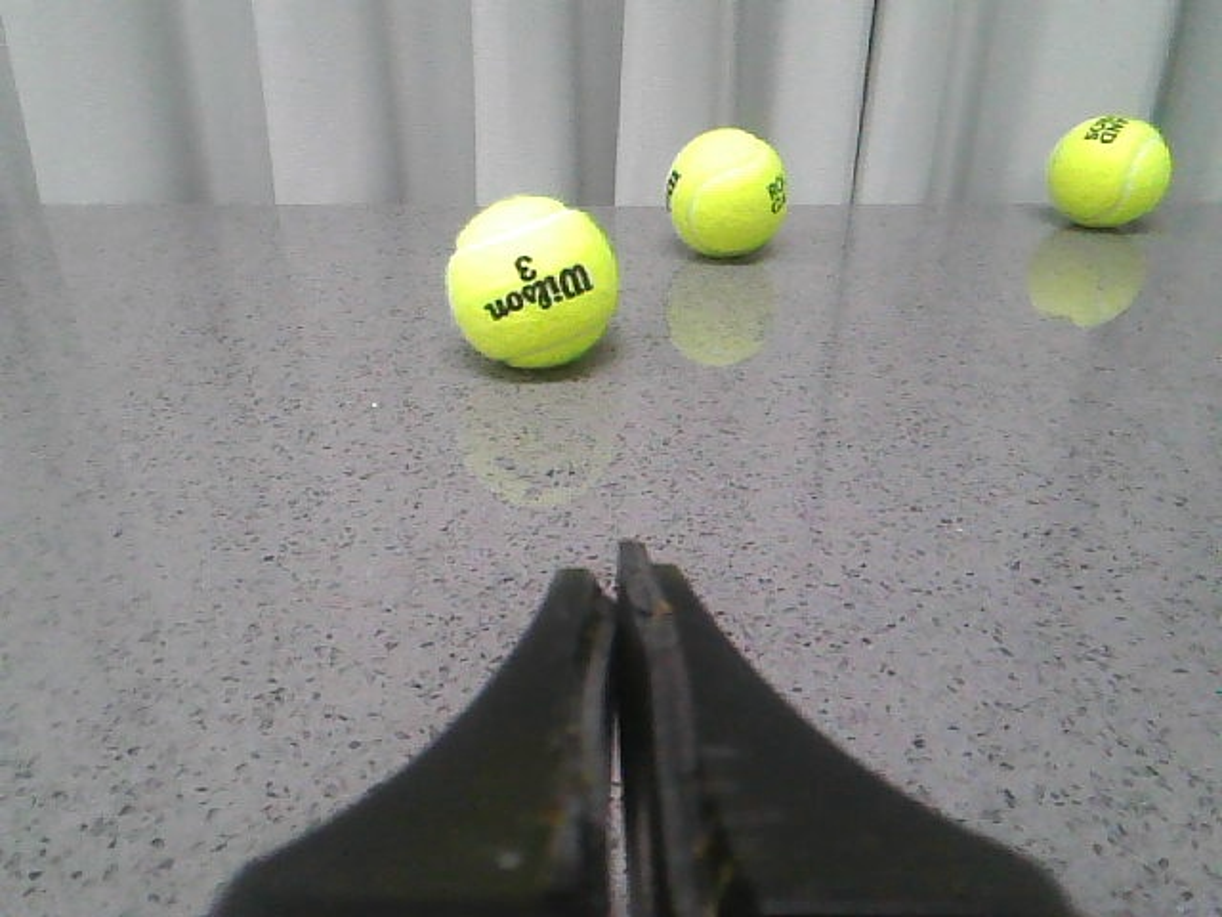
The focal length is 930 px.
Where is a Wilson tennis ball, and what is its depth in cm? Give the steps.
Pixel: (1110, 167)
Endpoints: (1109, 115), (1109, 226)
Span in the image = 226 - 115 = 111 px
Real span ≈ 6.5 cm
Depth = focal length * real span / span in the image = 930 * 6.5 / 111 = 54.5 cm
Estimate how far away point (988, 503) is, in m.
0.292
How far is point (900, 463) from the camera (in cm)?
31.7
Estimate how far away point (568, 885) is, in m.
0.058
